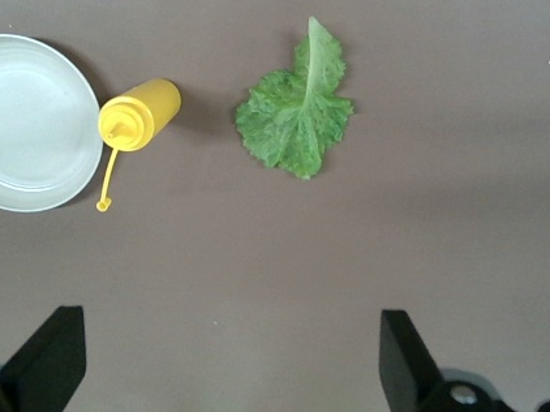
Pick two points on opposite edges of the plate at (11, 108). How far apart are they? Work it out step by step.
Physical span ≈ 19.7 cm
Opposite edges: (3, 34), (21, 210)
Span in the image = √((21 − 3)² + (210 − 34)²) = 177 px
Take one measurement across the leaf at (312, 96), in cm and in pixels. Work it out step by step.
Physical span ≈ 13.9 cm
Opposite edges: (259, 159), (343, 61)
Span in the image = √((343 − 259)² + (159 − 61)²) = 129 px
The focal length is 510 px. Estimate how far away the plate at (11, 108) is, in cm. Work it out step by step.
Depth = focal length × physical span / span in the image = 510 × 19.7 / 177 = 56.8 cm
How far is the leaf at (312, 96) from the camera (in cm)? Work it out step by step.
Depth = focal length × physical span / span in the image = 510 × 13.9 / 129 = 55.0 cm
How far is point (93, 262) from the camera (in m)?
0.608
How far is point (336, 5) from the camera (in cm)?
52.8
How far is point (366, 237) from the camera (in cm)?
58.9
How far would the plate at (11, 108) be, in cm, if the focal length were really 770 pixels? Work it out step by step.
Depth = focal length × physical span / span in the image = 770 × 19.7 / 177 = 85.7 cm
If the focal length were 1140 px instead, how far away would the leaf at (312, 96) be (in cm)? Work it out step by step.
Depth = focal length × physical span / span in the image = 1140 × 13.9 / 129 = 122.8 cm
